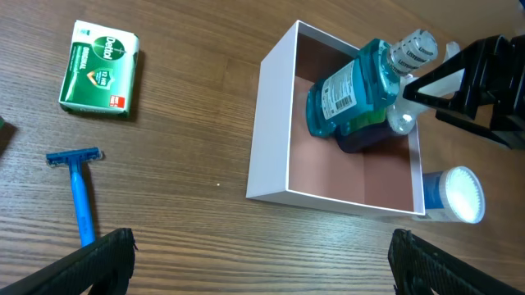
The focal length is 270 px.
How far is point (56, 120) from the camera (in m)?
0.25
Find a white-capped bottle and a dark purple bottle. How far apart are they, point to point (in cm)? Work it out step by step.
White-capped bottle: at (455, 195), depth ≈ 36.4 cm
Dark purple bottle: at (374, 137), depth ≈ 34.1 cm
Difference across the image ≈ 14.7 cm
Depth difference = 36.4 − 34.1 = 2.3 cm
Total distance = √(difference across the image² + depth difference²) = √(14.7² + 2.3²) = 14.9 cm
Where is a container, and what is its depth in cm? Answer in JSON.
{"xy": [271, 130], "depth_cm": 28.6}
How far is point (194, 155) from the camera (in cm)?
29.8
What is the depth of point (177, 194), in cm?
28.0
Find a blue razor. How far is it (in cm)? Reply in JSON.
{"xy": [79, 192], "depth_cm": 23.0}
